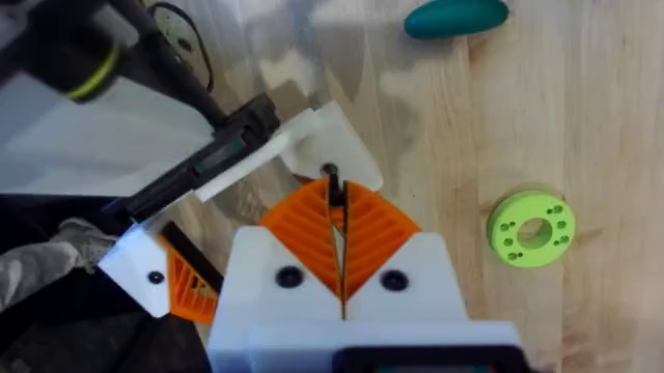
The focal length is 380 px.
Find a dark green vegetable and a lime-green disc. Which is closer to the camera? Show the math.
Dark green vegetable: at (446, 19), depth ≈ 32.2 cm
Lime-green disc: at (531, 250), depth ≈ 41.2 cm
Comparison: 32.2 < 41.2
Closer: dark green vegetable
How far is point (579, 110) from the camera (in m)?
0.381
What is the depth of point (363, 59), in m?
0.362
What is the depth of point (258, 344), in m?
0.104
